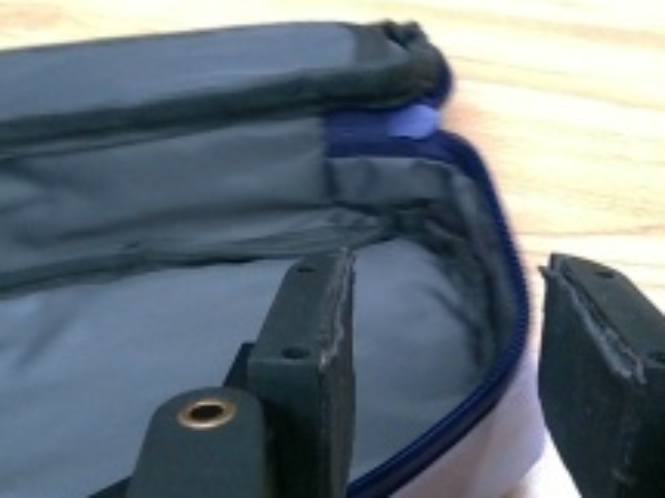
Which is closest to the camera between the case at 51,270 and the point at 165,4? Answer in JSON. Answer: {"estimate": "case at 51,270"}
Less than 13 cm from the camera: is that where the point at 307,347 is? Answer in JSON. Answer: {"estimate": true}
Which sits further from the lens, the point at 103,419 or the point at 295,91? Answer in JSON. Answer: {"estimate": "point at 295,91"}
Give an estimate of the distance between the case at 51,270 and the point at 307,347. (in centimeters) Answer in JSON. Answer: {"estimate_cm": 15.2}
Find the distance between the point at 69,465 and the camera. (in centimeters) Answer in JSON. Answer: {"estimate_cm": 16.6}
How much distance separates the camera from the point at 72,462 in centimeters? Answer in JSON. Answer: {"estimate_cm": 16.7}
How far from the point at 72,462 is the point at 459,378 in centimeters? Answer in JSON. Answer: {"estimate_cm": 9.7}
